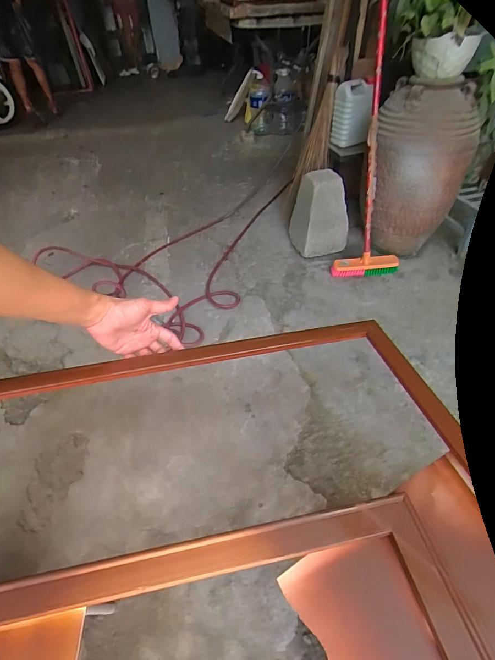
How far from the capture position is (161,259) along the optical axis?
1.63 metres

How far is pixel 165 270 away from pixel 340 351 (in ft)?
2.79

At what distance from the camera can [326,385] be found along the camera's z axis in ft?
3.59

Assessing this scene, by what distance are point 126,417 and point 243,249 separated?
957 mm

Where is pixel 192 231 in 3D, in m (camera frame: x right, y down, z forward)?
(-0.277, -0.499, 1.823)

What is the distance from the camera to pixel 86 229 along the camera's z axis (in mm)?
2000

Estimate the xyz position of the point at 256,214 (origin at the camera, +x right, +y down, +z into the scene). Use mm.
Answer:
(44, -602, 1875)

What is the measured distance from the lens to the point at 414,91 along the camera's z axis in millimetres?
1188

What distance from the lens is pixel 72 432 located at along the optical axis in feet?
3.34

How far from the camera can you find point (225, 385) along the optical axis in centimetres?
112.2

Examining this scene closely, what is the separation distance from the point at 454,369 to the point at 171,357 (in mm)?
945

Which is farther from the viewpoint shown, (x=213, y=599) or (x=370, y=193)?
(x=370, y=193)

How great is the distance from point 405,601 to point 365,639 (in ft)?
0.17

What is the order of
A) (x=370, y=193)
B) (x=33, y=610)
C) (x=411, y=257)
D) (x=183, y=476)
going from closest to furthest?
(x=33, y=610), (x=183, y=476), (x=370, y=193), (x=411, y=257)

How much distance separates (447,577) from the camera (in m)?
0.37

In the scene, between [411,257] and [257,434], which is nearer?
[257,434]

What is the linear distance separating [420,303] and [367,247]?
11.98 inches

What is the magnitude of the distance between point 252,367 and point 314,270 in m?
0.59

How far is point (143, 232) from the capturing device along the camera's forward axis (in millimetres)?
1888

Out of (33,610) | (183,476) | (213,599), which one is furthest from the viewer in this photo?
(183,476)

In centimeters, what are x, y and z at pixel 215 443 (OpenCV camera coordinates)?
(-8.7, 30.4, 97.9)

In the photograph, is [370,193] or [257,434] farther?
[370,193]

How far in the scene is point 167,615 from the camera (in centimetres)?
72.3
